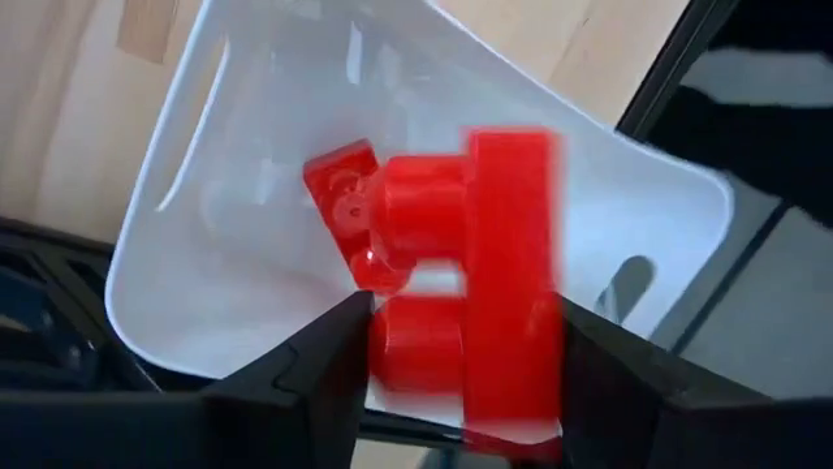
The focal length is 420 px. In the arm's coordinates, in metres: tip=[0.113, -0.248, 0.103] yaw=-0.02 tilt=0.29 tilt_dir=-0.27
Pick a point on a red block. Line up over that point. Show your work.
Red block: pixel (488, 261)
Where the gripper would land: (458, 311)
Gap right in the image ~ -0.001 m
Gap up in the image ~ 0.024 m
Image right, in the arm's axes = (cos(yaw), sin(yaw)) = (cos(-0.02), sin(-0.02)) = (1.000, -0.020)
Image up, in the arm's axes = (-sin(yaw), cos(yaw)) = (0.020, 1.000)
Move = gap right * image right + gap up * image up = -0.001 * (1.000, -0.020) + 0.024 * (0.020, 1.000) = (-0.001, 0.024) m
Goal = tip + move = (0.113, -0.248) + (-0.001, 0.024) = (0.112, -0.224) m
Distance to move = sqrt((-0.001)**2 + 0.024**2) = 0.024 m
Lined up before the move (within 0.02 m)? 0.024 >= 0.02, so no
